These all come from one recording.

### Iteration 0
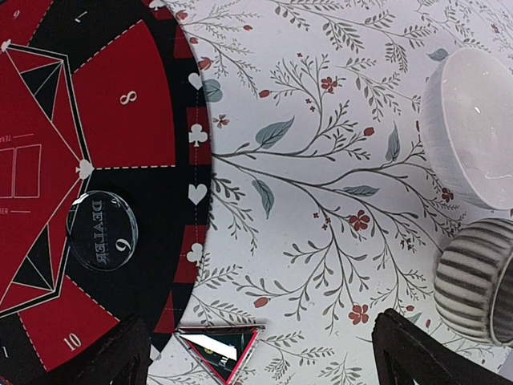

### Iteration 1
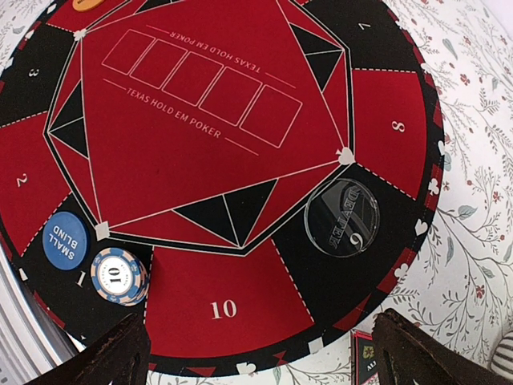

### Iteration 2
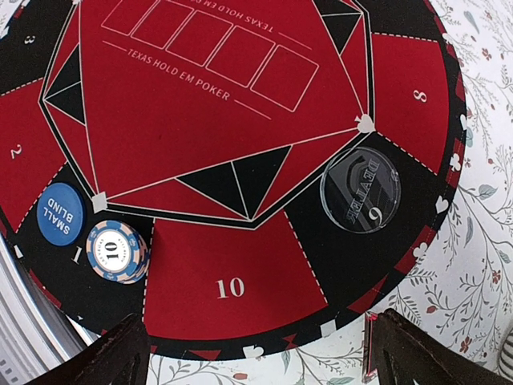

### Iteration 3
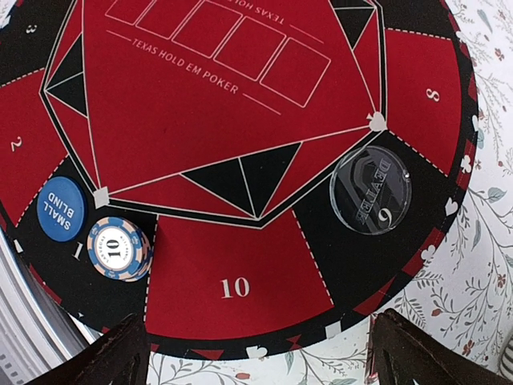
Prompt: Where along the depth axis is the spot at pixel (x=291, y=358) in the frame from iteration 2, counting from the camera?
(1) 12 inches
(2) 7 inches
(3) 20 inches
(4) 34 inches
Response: 2


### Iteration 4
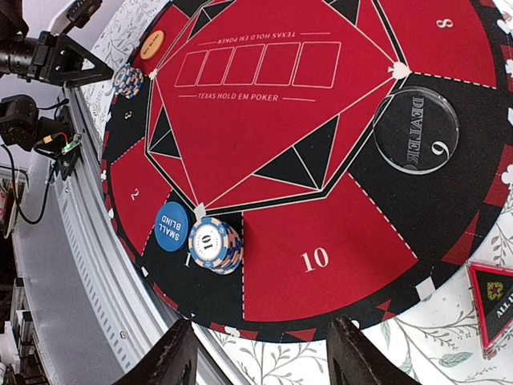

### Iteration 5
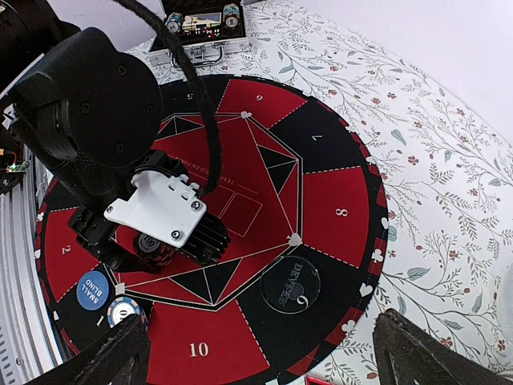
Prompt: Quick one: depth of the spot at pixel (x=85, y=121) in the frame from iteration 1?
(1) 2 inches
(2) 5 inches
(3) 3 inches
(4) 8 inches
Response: 4

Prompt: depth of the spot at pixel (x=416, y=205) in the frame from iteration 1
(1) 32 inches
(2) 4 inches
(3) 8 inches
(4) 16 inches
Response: 3

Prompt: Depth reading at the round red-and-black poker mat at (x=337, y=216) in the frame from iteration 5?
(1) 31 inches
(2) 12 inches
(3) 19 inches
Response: 2

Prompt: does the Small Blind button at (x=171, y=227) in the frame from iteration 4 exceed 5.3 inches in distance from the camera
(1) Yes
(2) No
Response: 1

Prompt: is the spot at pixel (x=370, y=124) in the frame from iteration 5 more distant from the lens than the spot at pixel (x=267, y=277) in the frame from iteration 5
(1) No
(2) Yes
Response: 2

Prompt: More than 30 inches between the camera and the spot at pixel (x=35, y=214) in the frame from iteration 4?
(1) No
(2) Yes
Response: 1

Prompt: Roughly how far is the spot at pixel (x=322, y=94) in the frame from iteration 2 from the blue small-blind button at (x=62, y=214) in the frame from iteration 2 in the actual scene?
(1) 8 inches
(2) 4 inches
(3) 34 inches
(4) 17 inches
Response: 1

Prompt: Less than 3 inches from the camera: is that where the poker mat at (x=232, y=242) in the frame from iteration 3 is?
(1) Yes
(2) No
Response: 2

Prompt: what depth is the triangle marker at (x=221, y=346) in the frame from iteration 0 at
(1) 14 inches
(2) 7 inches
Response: 2

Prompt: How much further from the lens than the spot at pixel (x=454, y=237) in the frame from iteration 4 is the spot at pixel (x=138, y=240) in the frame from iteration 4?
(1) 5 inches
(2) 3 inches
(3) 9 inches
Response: 1

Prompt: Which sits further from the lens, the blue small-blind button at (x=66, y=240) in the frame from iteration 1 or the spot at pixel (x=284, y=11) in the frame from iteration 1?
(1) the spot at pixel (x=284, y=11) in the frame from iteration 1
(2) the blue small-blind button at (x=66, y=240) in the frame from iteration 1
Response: 1

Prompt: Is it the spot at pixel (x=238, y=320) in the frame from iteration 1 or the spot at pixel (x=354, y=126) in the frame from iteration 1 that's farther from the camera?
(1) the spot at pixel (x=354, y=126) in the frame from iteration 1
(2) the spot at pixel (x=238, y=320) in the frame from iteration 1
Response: 1

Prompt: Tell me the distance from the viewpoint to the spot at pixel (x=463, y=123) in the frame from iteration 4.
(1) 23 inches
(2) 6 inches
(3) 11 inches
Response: 2

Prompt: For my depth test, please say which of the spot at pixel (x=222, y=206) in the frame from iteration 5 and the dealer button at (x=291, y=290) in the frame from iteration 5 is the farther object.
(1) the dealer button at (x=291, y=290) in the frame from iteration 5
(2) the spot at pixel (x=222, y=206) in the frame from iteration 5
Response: 2

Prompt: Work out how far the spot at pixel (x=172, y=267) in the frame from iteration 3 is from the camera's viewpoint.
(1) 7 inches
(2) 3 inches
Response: 1

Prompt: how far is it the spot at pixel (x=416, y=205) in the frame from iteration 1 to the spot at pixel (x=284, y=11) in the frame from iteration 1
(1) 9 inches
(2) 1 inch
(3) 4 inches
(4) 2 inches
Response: 1

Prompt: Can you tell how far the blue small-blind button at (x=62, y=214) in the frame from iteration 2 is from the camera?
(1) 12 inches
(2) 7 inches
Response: 2

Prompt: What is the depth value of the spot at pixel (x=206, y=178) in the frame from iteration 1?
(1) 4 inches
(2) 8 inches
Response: 2

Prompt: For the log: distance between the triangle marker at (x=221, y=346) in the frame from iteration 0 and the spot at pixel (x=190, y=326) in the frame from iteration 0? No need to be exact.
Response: 1 inch

